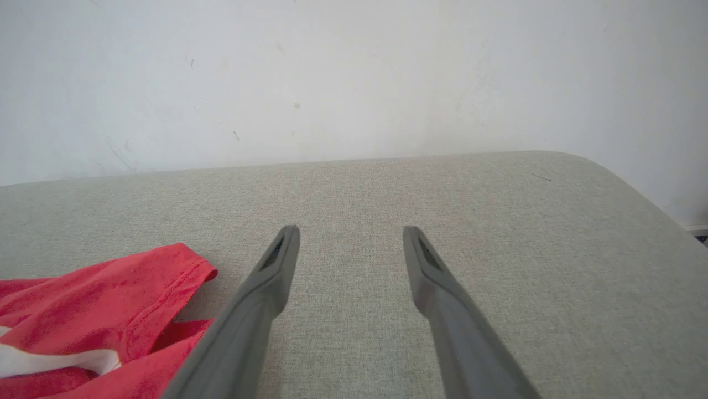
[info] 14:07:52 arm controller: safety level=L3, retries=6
Compute the depth of pixel x=552, y=242 in camera coordinates. I need it in m. Leave out the unit.
0.232

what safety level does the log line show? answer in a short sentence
the log line shows safety level L3.

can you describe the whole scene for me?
two dark gripper fingers reach over a flat grey surface with a woven look. a crumpled red cloth with a white stripe lies on the left, and there's a pale wall with a few marks behind it all.

Depth of the garment at x=99, y=316 from the viewer, in m? Leave out the unit.
0.178

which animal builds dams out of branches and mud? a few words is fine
the beaver

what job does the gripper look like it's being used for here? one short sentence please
it looks like it's handling or folding a piece of cloth on a flat surface.

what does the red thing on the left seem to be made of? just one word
fabric

